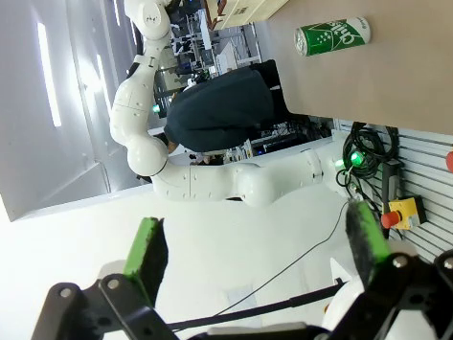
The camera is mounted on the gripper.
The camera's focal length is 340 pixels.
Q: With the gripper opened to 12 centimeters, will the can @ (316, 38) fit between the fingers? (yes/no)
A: Yes
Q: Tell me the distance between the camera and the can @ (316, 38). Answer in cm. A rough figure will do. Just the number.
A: 58
